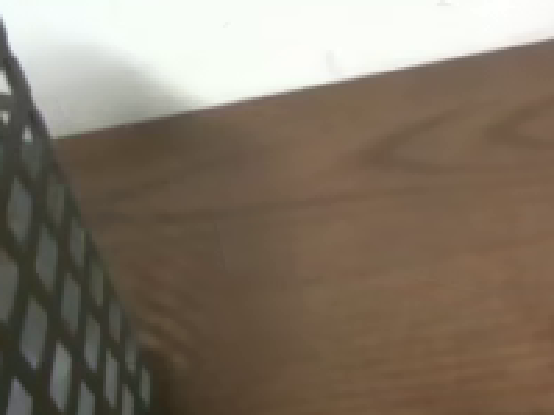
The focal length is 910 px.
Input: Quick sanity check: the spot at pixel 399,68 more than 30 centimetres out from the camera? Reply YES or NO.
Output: YES
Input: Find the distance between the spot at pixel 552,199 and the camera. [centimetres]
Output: 52.7 centimetres
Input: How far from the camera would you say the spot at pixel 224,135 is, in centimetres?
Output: 67.5 centimetres
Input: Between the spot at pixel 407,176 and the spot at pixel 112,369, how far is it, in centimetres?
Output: 25.0 centimetres
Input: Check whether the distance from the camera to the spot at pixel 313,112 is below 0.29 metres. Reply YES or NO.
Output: NO
